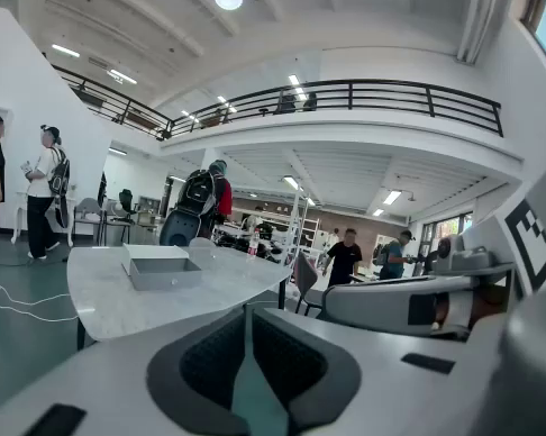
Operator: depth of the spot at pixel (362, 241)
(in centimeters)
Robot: That's 617.5 centimeters.
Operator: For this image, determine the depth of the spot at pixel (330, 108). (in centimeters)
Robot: Maybe 267.4 centimeters.
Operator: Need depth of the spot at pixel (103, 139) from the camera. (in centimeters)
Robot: Maybe 201.3 centimeters.
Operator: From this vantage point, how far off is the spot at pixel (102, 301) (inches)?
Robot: I'd estimate 10.5 inches.
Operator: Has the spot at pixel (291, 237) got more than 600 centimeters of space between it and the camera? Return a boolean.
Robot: false
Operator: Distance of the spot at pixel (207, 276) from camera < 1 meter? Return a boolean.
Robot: true
